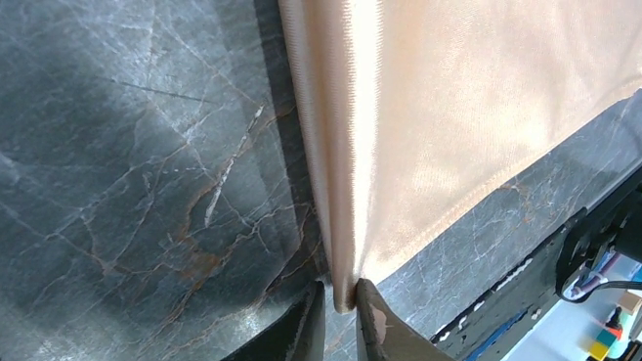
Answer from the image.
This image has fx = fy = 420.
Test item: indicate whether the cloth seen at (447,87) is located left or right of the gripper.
Right
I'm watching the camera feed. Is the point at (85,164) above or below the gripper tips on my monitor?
Above
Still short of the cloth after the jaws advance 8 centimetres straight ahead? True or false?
False
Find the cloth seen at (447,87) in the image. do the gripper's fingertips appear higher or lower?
Lower
